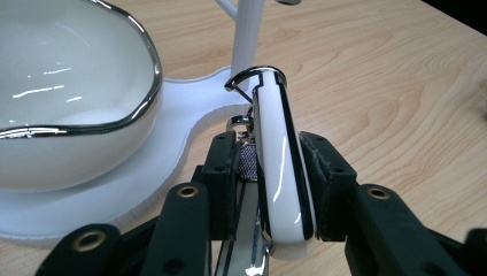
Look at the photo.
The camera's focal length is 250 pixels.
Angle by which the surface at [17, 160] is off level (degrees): 89°
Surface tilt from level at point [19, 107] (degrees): 63°
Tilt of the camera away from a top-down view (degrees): 37°
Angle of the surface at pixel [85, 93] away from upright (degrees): 21°
